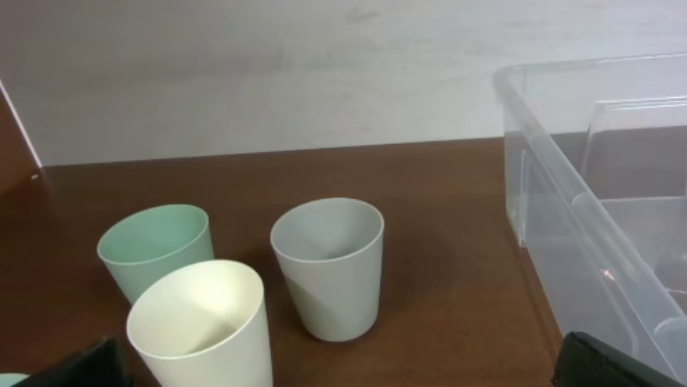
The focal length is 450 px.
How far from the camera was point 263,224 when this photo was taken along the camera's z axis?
18.82 inches

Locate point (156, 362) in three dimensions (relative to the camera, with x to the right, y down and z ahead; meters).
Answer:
(-0.093, 0.085, 0.223)

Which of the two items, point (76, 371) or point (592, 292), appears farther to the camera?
point (592, 292)

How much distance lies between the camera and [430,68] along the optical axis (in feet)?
1.874

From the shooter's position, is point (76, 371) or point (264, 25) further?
point (264, 25)

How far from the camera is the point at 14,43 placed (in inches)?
23.91

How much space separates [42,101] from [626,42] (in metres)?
0.783

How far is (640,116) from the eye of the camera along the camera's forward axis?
0.399m

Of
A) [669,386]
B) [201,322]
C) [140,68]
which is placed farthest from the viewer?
[140,68]

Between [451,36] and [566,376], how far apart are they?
0.520 m

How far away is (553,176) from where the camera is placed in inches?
9.59

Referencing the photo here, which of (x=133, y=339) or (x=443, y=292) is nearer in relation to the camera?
(x=133, y=339)

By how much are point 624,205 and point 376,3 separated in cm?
35.1

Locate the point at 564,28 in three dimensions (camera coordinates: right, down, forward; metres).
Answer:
(0.263, -0.196, 0.532)

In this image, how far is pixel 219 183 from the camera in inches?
22.86

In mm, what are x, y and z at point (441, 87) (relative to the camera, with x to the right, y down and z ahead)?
(127, -137, 582)

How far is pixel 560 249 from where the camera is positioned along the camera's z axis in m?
0.273

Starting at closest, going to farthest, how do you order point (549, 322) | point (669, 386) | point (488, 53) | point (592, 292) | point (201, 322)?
point (669, 386) < point (592, 292) < point (201, 322) < point (549, 322) < point (488, 53)

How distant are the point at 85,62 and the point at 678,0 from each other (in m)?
0.741

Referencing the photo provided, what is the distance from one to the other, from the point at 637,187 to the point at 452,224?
18.2cm

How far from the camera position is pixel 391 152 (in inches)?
23.74

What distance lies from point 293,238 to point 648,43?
1.628 ft

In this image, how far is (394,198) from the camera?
49.8 centimetres
